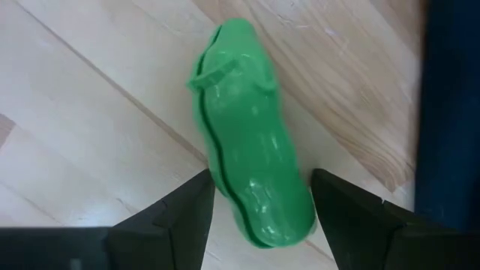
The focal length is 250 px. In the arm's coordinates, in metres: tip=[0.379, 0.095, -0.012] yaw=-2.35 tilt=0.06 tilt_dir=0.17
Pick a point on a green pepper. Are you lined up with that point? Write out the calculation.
Green pepper: pixel (250, 150)
Going straight down, the gripper lands at: (264, 178)
Error right in the picture: about -0.006 m
Error up in the picture: about 0.021 m
Picture right, in the arm's axes = (cos(yaw), sin(yaw)) = (cos(-2.35), sin(-2.35)) = (-0.703, -0.711)
Picture up, in the arm's axes = (-sin(yaw), cos(yaw)) = (0.711, -0.703)
Move = error right * picture right + error up * picture up = -0.006 * (-0.703, -0.711) + 0.021 * (0.711, -0.703) = (0.019, -0.010) m
New position = tip + move = (0.379, 0.095) + (0.019, -0.010) = (0.398, 0.085) m
Distance to move = sqrt(0.019^2 + (-0.010)^2) = 0.021 m
Lined up (within 0.02 m)? 0.021 >= 0.02, so no
